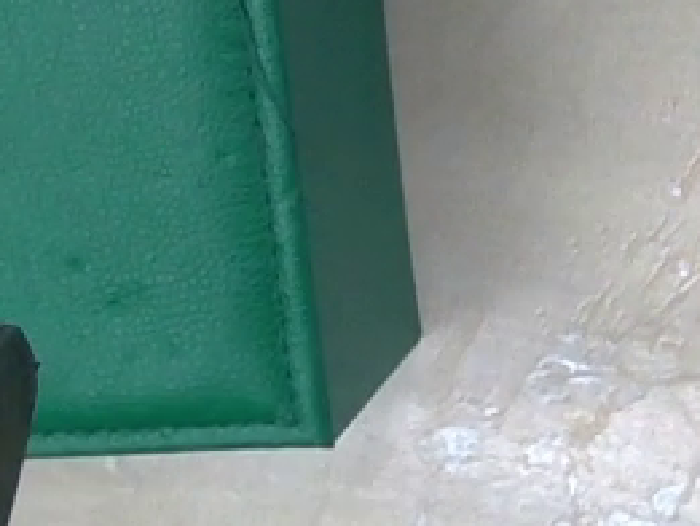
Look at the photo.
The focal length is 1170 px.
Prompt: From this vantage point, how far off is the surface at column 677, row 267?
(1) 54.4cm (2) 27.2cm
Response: (2) 27.2cm

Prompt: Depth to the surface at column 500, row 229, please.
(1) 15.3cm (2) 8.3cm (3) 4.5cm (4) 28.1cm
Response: (4) 28.1cm

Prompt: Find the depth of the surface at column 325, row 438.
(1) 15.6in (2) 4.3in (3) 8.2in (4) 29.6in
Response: (3) 8.2in

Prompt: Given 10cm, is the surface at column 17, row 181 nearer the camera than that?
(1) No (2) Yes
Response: (1) No

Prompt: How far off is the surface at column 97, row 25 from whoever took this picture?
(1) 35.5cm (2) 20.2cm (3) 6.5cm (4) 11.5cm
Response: (2) 20.2cm

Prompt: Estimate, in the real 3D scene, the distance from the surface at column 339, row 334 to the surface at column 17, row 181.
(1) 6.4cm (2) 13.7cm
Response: (1) 6.4cm

